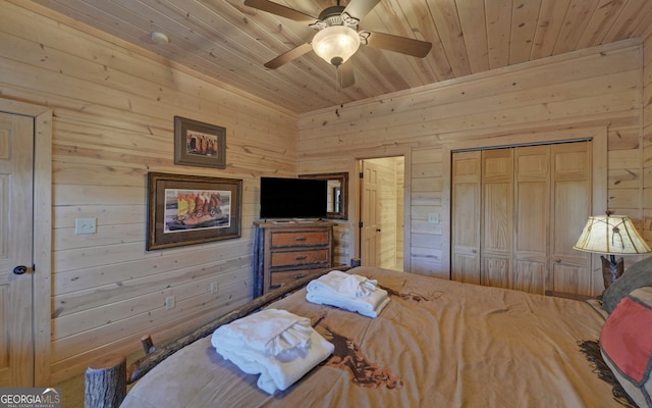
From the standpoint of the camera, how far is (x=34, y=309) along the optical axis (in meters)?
1.87

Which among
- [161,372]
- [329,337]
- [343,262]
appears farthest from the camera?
[343,262]

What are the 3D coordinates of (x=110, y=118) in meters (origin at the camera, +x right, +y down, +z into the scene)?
(-1.83, -0.72, 2.24)

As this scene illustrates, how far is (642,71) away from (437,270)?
8.09 ft

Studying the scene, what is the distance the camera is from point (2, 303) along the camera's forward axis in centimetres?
176

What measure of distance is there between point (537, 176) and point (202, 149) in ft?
11.3

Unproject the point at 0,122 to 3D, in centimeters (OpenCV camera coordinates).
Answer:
(-214, -53, 173)

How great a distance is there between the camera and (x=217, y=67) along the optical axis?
2.76 m

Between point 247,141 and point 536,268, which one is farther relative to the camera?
point 247,141

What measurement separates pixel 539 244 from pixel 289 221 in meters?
2.76

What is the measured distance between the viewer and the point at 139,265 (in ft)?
7.95

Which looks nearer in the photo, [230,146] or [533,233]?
[533,233]

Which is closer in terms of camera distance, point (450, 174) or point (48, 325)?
point (48, 325)

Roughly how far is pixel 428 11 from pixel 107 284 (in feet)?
11.0

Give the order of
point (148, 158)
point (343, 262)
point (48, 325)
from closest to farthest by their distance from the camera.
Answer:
1. point (48, 325)
2. point (148, 158)
3. point (343, 262)

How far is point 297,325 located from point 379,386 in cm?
38

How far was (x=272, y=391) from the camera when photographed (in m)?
0.84

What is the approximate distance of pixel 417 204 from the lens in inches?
128

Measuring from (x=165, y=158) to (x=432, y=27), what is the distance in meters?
2.67

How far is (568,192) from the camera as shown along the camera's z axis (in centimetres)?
248

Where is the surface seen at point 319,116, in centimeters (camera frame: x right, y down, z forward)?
(-10, -132, 399)

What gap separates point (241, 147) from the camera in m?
3.31

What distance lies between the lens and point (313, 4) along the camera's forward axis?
1.88 meters
